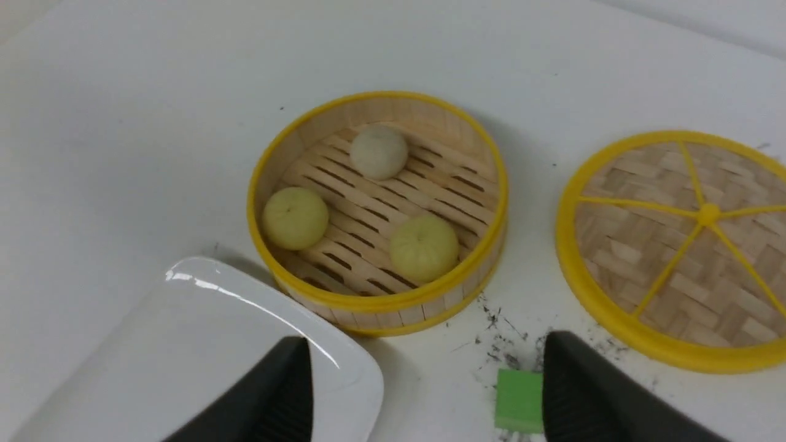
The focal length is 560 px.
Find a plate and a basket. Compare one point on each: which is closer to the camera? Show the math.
Plate: at (203, 344), depth ≈ 47.3 cm
Basket: at (381, 301), depth ≈ 40.8 cm
Depths: 40.8 < 47.3
Closer: basket
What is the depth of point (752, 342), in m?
0.402
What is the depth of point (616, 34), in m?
0.618
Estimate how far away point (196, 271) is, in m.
0.505
